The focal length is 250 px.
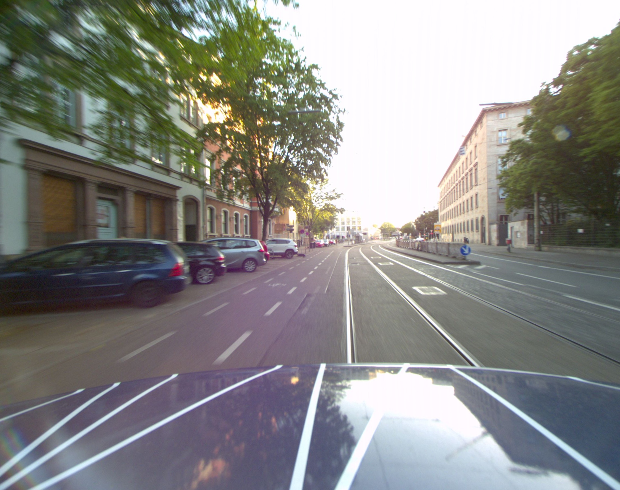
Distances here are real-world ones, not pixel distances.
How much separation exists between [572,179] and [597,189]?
5.58 ft

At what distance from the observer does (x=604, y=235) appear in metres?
15.5

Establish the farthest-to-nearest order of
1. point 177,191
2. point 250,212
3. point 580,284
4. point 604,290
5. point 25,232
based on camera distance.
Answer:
1. point 250,212
2. point 177,191
3. point 25,232
4. point 580,284
5. point 604,290

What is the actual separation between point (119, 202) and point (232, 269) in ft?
20.8

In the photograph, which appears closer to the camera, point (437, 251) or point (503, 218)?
point (437, 251)

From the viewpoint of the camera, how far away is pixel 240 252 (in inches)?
460

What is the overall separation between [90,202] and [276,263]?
9.62m

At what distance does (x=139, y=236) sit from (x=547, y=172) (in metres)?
24.3

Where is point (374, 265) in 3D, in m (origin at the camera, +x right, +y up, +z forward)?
(3.85, -1.21, 14.34)

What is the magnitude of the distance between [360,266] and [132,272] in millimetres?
10750

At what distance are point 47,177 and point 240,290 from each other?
814 centimetres

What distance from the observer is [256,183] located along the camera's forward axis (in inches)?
653

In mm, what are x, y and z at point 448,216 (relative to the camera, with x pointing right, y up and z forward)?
(40584, 8298, 69614)

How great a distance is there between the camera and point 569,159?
48.6ft

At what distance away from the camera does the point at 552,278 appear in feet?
30.7

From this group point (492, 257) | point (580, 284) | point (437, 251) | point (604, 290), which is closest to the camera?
point (604, 290)

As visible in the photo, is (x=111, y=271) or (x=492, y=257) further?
(x=492, y=257)

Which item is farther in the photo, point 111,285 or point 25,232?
point 25,232

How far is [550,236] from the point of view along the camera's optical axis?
904 inches

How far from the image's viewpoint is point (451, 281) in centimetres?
864

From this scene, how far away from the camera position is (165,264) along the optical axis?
6056mm

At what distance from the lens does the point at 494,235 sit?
1331 inches

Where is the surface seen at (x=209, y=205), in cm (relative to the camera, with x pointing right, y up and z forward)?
(-768, 304, 1957)
